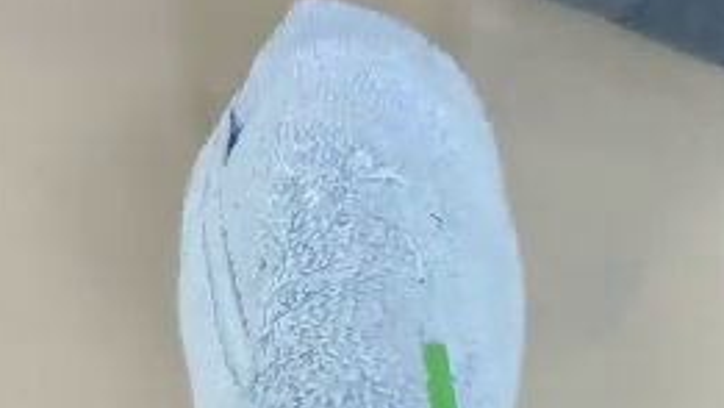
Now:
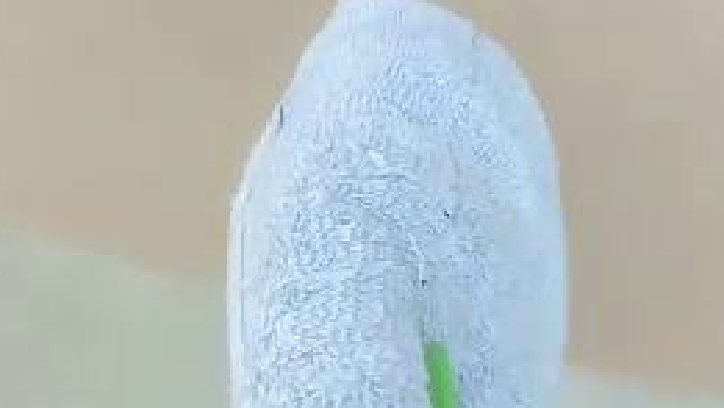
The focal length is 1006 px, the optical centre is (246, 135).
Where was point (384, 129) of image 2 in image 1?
moved
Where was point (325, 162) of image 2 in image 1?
moved
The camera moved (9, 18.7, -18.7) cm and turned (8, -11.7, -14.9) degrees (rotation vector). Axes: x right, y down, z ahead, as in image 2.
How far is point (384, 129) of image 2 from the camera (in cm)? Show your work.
Match in image 1: it moved, so can't triangulate
Estimated depth: about 17.1 cm
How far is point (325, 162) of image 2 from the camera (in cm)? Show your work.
Match in image 1: it moved, so can't triangulate
Estimated depth: about 16.3 cm
